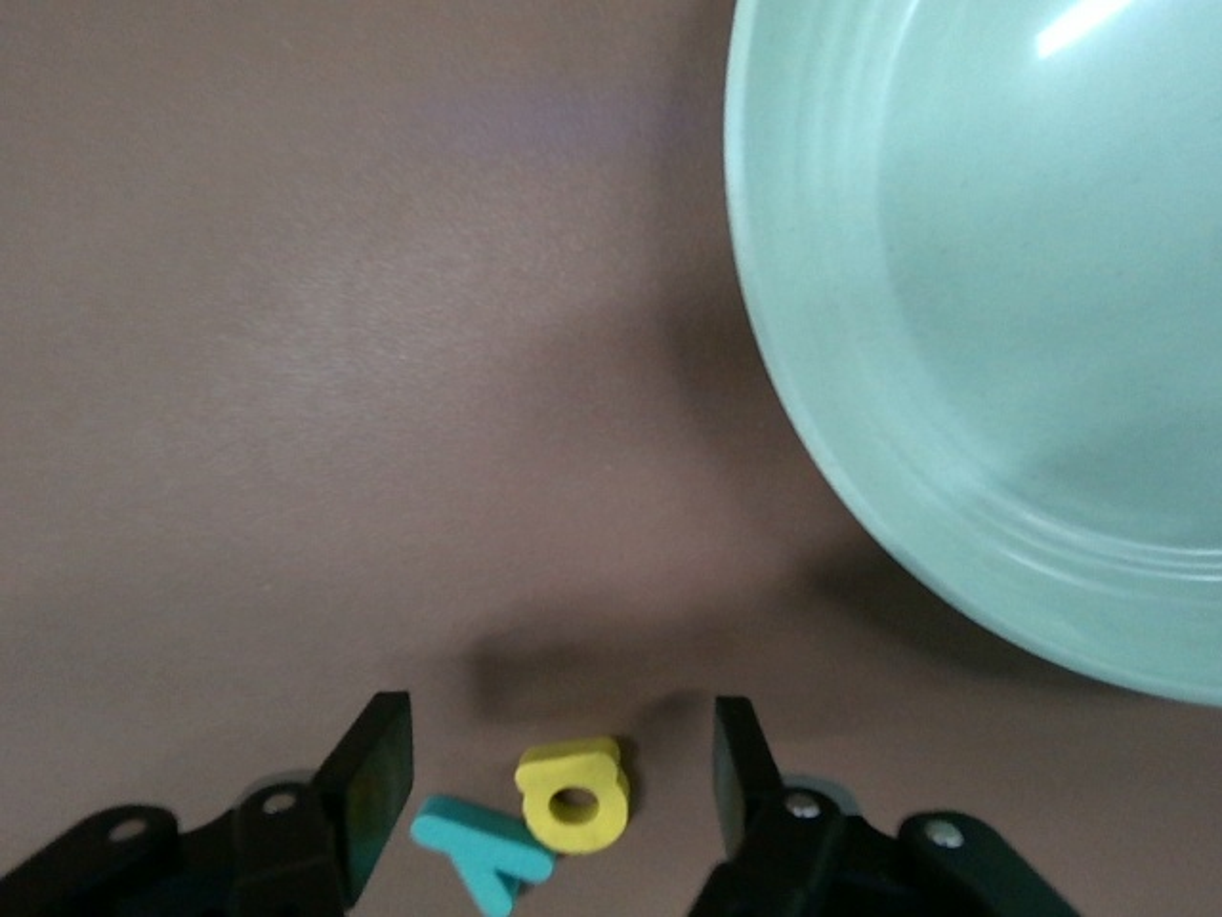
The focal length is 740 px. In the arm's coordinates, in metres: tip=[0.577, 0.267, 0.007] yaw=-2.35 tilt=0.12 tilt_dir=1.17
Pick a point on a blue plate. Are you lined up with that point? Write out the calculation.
Blue plate: at (978, 186)
Spot straight below the gripper: (573, 709)
Offset right in the picture ≈ 0.081 m
Offset up in the picture ≈ 0.113 m
Picture right, in the arm's axes = (cos(yaw), sin(yaw)) = (cos(-2.35), sin(-2.35)) = (-0.703, -0.711)
Picture up, in the arm's axes = (-sin(yaw), cos(yaw)) = (0.711, -0.703)
Move = offset right × picture right + offset up × picture up = 0.081 × (-0.703, -0.711) + 0.113 × (0.711, -0.703) = (0.023, -0.137) m
Target = tip + move = (0.577, 0.267) + (0.023, -0.137) = (0.600, 0.130) m
Distance to move = √(0.023² + (-0.137)²) = 0.139 m
Lined up (within 0.02 m)? 0.139 ≥ 0.02, so no
